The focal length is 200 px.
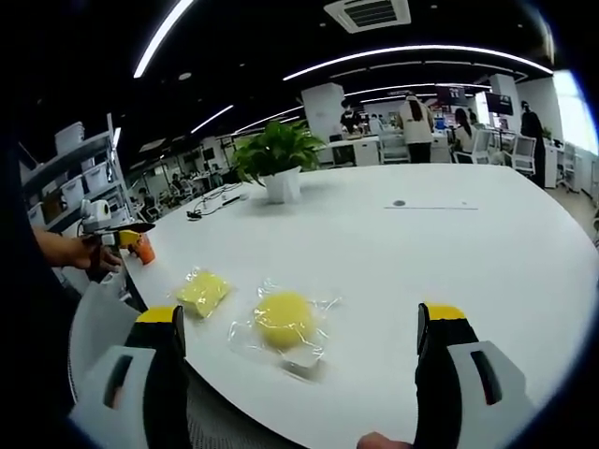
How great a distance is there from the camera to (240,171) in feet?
2.620

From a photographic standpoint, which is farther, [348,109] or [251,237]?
[348,109]

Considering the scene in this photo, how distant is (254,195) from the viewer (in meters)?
1.055

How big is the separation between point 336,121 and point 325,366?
5966 millimetres

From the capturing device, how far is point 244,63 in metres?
2.656

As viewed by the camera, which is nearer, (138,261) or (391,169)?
(138,261)

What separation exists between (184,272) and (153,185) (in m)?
6.486

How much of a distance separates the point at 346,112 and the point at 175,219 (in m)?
4.147

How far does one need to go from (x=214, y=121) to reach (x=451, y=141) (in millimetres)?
6158

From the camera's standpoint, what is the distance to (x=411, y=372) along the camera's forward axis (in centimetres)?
14.5

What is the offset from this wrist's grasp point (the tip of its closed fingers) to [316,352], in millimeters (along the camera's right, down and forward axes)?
(8, 107, 76)

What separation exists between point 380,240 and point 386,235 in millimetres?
26

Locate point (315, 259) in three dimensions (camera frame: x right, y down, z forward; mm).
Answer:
(31, 80, 401)

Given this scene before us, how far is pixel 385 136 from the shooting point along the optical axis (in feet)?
9.398

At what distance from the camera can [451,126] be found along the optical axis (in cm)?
216.5

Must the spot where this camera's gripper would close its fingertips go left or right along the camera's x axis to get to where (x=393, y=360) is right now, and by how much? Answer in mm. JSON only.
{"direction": "right", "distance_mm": 98}

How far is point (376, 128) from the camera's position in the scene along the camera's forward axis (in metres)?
4.748

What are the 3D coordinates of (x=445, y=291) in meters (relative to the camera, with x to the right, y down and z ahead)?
(0.222, 0.108, 0.227)

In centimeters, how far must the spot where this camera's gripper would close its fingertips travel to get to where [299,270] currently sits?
25.6

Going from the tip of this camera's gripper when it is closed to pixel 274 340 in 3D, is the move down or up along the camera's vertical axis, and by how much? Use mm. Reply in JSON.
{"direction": "down", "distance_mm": 90}

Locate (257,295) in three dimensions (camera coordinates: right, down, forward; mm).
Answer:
(-79, 138, 341)

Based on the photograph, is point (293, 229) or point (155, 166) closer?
point (293, 229)

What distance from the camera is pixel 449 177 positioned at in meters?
0.632

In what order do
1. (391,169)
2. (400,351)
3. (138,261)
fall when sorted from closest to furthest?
(400,351) < (138,261) < (391,169)

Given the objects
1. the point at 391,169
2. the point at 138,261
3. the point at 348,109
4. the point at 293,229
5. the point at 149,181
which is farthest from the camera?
the point at 149,181

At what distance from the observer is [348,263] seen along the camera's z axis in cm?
36.4

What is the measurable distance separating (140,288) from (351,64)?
5400mm
